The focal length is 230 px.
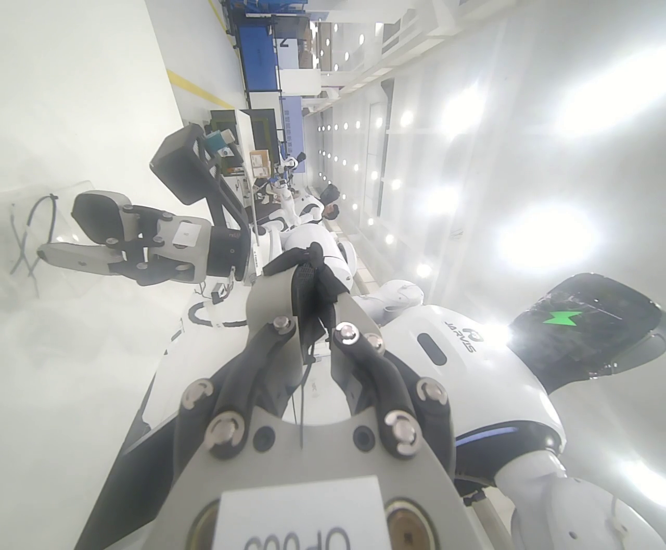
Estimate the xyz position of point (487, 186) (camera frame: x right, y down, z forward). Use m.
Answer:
(2.503, -1.299, 3.468)

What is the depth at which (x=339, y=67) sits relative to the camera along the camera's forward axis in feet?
19.253

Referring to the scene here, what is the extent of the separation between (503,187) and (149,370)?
4281mm

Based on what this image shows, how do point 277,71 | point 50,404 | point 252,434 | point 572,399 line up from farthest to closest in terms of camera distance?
point 277,71 → point 572,399 → point 50,404 → point 252,434

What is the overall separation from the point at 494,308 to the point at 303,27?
6.362m

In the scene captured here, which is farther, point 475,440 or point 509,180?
point 509,180

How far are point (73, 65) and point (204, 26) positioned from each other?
484.8 cm

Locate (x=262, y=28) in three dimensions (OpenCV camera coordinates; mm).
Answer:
(-1150, -4857, 4619)

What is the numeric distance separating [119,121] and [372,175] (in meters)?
6.444

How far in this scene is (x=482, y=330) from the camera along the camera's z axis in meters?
0.438

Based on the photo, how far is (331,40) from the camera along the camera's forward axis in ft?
18.020

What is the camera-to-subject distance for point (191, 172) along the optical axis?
158 mm

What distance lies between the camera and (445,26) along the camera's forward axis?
3.378 m

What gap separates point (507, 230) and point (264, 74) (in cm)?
555.6

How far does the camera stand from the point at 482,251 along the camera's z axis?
3741mm

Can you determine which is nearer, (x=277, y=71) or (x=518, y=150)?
(x=518, y=150)

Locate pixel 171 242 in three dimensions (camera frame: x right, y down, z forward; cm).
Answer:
(-14.1, -2.9, 22.1)

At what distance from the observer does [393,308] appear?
24.19 inches

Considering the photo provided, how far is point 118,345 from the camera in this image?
318mm

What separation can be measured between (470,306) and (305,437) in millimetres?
4900

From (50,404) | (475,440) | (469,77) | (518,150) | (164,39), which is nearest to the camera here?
(50,404)

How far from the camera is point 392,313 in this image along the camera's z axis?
61.1 cm

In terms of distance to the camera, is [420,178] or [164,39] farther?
[420,178]
